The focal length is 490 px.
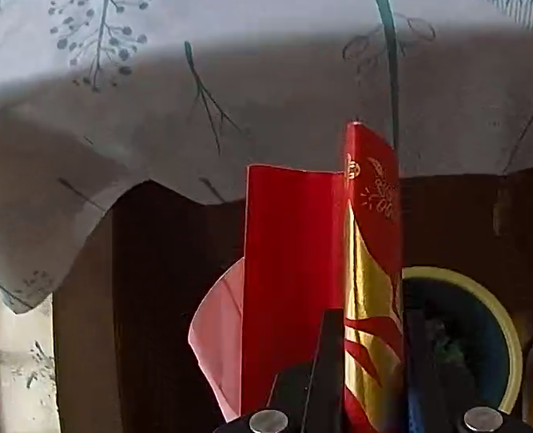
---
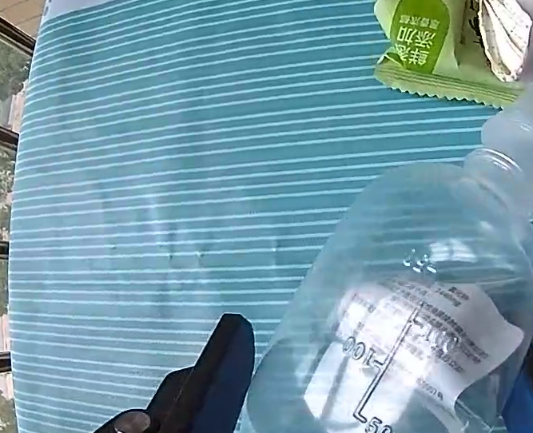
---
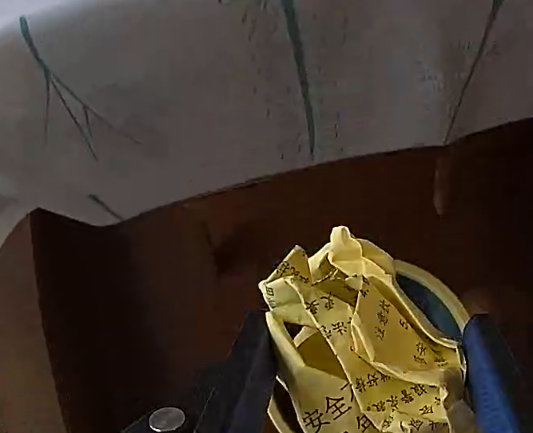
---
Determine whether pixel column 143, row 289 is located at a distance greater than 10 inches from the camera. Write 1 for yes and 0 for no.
1
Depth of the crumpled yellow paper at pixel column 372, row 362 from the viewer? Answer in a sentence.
From the lens, the crumpled yellow paper at pixel column 372, row 362 is about 4.1 inches away.
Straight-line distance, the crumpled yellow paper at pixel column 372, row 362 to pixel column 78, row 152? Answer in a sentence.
The crumpled yellow paper at pixel column 372, row 362 and pixel column 78, row 152 sit about 6.7 inches from each other.
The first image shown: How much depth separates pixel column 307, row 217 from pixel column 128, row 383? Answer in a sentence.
How much farther pixel column 128, row 383 is than pixel column 307, row 217 from the camera: 24.6 inches.
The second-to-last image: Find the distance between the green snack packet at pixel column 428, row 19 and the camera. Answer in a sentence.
The estimated depth of the green snack packet at pixel column 428, row 19 from the camera is 5.4 inches.
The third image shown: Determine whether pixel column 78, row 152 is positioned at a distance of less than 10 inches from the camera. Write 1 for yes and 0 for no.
1
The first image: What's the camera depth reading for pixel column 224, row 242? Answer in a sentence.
Looking through the camera, pixel column 224, row 242 is about 33.8 inches away.
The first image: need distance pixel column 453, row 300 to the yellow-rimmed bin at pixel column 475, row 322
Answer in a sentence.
The yellow-rimmed bin at pixel column 475, row 322 lies at a distance from pixel column 453, row 300 of about 1.6 inches.
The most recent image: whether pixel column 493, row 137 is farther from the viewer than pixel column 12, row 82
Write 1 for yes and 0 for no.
1
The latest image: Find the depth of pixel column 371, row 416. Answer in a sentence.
The camera is separated from pixel column 371, row 416 by 4.2 inches.
